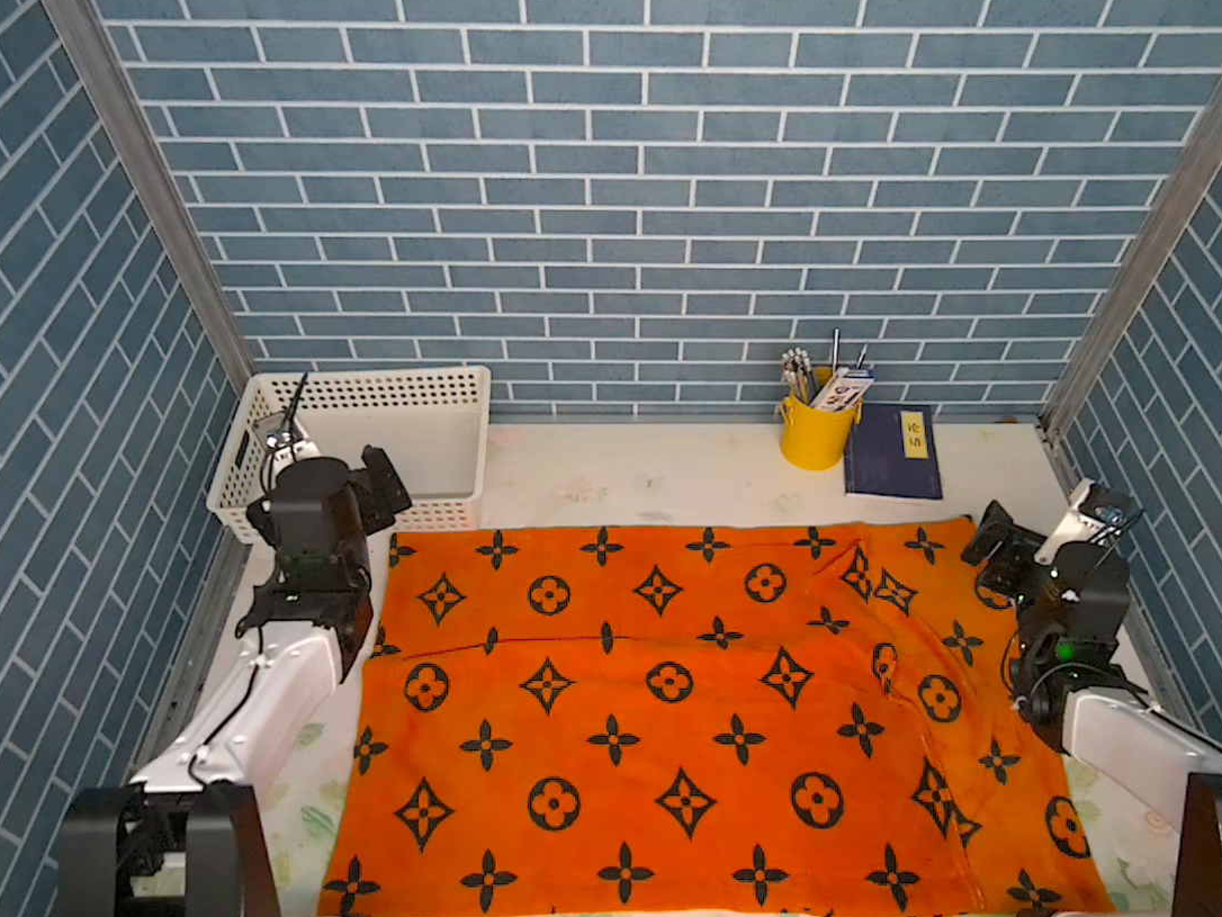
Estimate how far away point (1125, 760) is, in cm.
58.3
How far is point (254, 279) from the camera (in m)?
1.080
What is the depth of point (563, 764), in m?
0.893
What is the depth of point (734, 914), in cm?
80.2
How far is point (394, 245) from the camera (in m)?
1.043
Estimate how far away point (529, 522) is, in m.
1.115
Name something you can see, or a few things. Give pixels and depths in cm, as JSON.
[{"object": "dark blue book", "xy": [891, 447], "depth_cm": 119.7}, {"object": "blue white pencil box", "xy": [853, 384], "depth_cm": 104.2}, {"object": "yellow bucket pen holder", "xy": [817, 438], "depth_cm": 115.3}]
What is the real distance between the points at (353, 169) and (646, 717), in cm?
71.7
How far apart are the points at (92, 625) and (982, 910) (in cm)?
94.0
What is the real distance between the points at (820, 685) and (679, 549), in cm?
25.0
